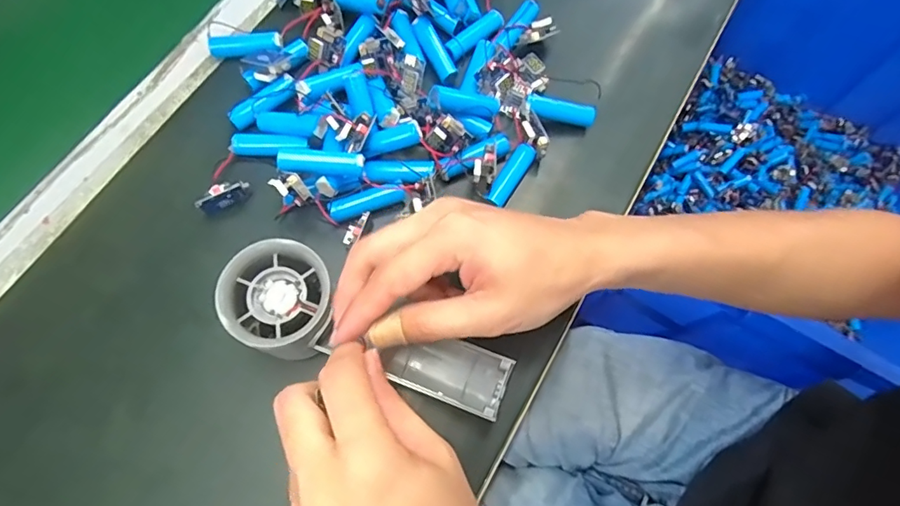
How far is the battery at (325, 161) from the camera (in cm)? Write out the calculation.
Opposite edges: (276, 158), (364, 166)
Physical size: about 5.3 cm
Size in pixels = sqrt((364 - 276)^2 + (166 - 158)^2) = 88 px
Focal length: about 510 px
Depth = focal length * physical size / size in pixels = 510 * 5.3 / 88 = 30.7 cm
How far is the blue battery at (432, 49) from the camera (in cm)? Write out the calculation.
Opposite edges: (417, 17), (449, 77)
Physical size: about 4.9 cm
Size in pixels = sqrt((449 - 417)^2 + (77 - 17)^2) = 68 px
Depth = focal length * physical size / size in pixels = 510 * 4.9 / 68 = 36.8 cm
